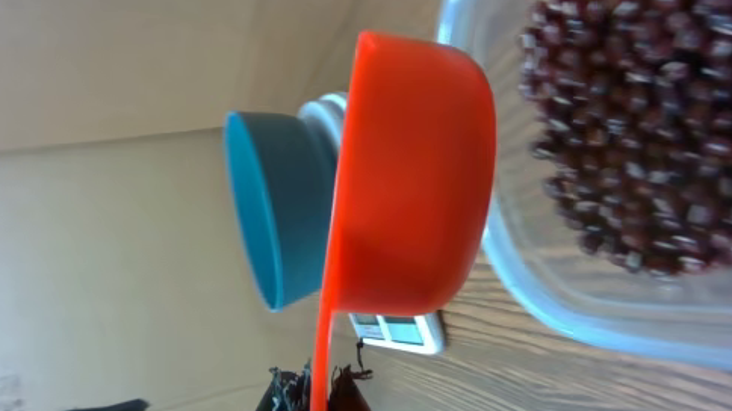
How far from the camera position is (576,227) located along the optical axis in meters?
0.156

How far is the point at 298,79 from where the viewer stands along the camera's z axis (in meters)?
0.559

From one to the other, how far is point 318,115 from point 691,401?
0.294 meters

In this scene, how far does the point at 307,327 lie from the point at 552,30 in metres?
0.660

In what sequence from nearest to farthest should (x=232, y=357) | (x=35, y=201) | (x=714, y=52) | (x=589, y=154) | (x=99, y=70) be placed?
(x=714, y=52), (x=589, y=154), (x=99, y=70), (x=35, y=201), (x=232, y=357)

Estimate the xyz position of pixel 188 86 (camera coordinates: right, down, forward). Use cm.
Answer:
(-31.4, -21.0, 85.0)

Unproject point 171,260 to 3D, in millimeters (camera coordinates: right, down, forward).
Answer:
(-447, 127, 1094)

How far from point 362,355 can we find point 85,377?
79.3 centimetres

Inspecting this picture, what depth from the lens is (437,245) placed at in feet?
0.312

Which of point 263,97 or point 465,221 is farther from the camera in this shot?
point 263,97

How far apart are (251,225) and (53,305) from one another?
0.778 m

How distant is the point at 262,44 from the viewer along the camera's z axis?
2.218 ft

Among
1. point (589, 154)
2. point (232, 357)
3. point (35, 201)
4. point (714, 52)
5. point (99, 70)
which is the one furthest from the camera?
point (232, 357)

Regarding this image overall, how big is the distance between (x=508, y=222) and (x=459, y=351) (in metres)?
0.203

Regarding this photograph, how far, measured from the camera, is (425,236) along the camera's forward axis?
0.094 m

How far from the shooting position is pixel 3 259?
94.8 centimetres

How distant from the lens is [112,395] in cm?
102.1

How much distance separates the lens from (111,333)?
103.1 centimetres

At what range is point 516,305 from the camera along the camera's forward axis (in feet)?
0.901

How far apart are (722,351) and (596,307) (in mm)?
36

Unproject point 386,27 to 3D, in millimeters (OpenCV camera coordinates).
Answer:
(14, -124, 350)

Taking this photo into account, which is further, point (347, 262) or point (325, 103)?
point (325, 103)

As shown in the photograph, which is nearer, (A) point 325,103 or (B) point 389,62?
(B) point 389,62
